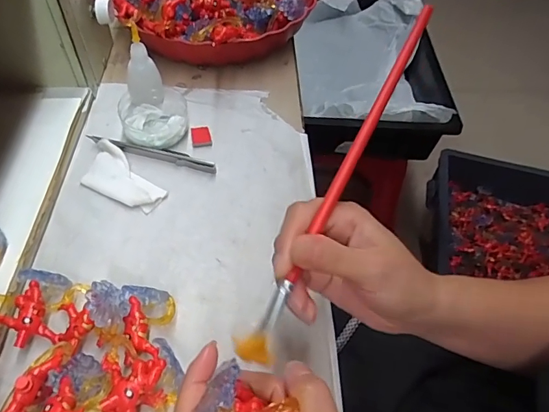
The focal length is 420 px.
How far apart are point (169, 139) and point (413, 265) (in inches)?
9.60

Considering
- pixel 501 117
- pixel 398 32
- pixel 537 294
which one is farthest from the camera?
pixel 501 117

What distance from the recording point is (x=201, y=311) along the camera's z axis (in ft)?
1.01

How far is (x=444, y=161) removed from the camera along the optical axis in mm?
1101

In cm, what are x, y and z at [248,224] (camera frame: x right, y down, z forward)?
(-2.2, 1.6, 35.5)

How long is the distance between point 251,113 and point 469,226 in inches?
30.17

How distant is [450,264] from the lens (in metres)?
0.96

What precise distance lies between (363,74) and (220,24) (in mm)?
545

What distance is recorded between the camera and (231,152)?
0.40m

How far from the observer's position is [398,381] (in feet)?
1.20

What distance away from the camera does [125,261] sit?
1.062ft

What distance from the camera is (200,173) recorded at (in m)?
0.38

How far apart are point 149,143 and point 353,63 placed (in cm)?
64.4

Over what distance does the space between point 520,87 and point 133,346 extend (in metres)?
1.78

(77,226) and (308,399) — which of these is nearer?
(308,399)

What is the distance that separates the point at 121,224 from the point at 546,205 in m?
1.09

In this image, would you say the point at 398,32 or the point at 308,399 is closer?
the point at 308,399

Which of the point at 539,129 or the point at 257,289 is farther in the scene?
the point at 539,129

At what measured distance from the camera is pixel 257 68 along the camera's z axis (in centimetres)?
47.7

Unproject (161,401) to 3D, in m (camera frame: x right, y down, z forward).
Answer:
(-0.070, 0.121, 0.261)

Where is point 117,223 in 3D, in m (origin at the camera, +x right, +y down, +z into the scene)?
(-0.131, 0.015, 0.344)

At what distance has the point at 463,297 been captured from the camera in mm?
275

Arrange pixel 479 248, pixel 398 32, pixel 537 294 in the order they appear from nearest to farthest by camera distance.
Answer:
pixel 537 294 → pixel 398 32 → pixel 479 248
